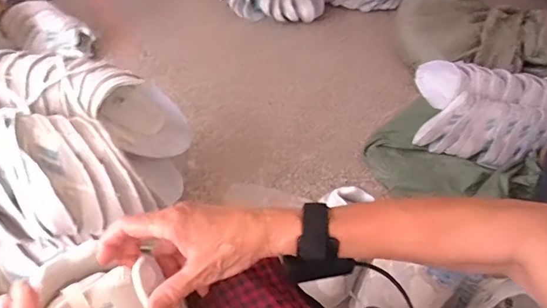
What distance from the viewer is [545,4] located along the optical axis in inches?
82.80

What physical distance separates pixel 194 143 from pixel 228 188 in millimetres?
199

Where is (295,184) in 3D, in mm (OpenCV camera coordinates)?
(60, 82, 1079)

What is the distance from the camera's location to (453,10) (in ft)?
4.466

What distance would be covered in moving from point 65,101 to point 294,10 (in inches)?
41.71

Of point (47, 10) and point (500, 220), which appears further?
point (47, 10)

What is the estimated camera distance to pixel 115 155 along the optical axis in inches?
28.18

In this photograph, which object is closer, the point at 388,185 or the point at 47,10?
the point at 388,185

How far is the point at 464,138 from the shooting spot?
1115 millimetres

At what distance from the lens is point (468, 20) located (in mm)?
1359

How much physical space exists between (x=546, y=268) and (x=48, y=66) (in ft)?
2.746

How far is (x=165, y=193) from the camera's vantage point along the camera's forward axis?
0.966 metres

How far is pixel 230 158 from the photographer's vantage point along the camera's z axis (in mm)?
1147

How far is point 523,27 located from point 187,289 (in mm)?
1491

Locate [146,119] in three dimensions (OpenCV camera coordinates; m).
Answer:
(-0.271, -0.073, 0.918)

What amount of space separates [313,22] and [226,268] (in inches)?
59.55

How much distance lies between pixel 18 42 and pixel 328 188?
117.1cm

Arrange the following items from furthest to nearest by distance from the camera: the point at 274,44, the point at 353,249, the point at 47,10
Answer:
the point at 274,44 > the point at 47,10 > the point at 353,249

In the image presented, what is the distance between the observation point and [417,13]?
1.393 metres

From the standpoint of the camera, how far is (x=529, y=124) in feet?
3.540

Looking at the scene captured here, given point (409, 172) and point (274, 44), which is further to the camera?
point (274, 44)

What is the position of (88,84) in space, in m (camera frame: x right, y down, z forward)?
(-0.338, -0.127, 0.800)

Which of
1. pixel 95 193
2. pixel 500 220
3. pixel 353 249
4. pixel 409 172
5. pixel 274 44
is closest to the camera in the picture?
pixel 500 220
